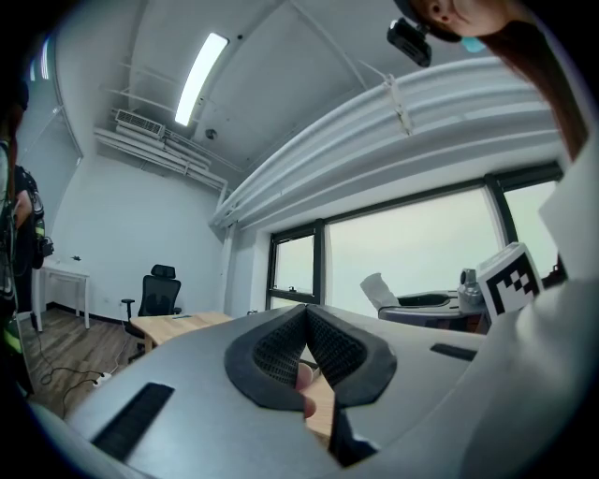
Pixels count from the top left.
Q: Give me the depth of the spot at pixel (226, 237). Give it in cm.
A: 232.8cm
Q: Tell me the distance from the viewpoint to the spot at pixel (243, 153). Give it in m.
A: 2.310m
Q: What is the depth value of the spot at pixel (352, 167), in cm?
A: 110.9cm
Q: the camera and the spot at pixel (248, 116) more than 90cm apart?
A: yep
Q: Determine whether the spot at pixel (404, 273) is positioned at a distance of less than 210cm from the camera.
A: yep
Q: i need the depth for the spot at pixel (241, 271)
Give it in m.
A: 2.090m
